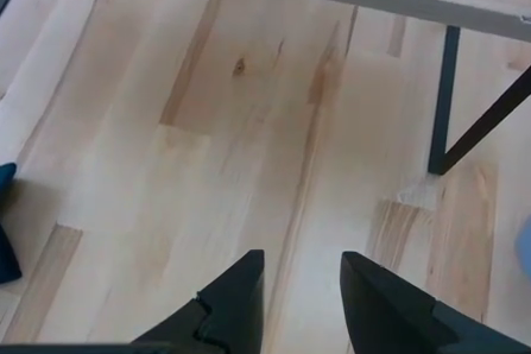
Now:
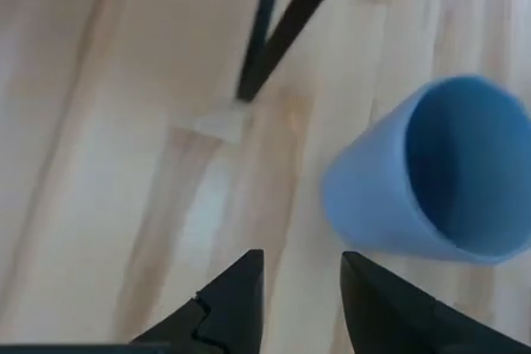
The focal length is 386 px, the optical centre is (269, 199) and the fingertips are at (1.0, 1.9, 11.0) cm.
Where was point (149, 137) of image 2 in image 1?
[361, 207]
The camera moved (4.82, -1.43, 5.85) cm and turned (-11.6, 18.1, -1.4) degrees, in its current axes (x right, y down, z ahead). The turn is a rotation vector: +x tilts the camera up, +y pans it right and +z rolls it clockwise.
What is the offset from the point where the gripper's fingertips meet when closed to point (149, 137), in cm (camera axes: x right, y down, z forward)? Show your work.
Same point in image 1: (361, 207)
Lens distortion: small
With the camera's turn undone = (361, 207) rotated by (11.6, -18.1, 1.4) degrees = (238, 129)
Disparity in x = 238 - 149 = 89 px
Pixels from centre = 238 - 269 = -31 px
Depth = (focal length * move right - pixels from centre * move ahead) / disparity = (386 * 4.82 - (-31) * 5.85) / 89 = (1860.52 - (-181.35)) / 89 = 2041.87 / 89 = 22.9 cm
Right of the camera = (x - centre x) * depth / focal length = (149 - 269) * 22.9 / 386 = -7.1 cm
Down from the camera = (y - centre y) * depth / focal length = (137 - 199) * 22.9 / 386 = -3.7 cm
From the fingertips = (right, down, depth) - fingertips = (-7.1, -3.7, 22.9) - (1.0, 1.9, 11.0) = (-8.1, -5.6, 11.9) cm
Between the fingers? no
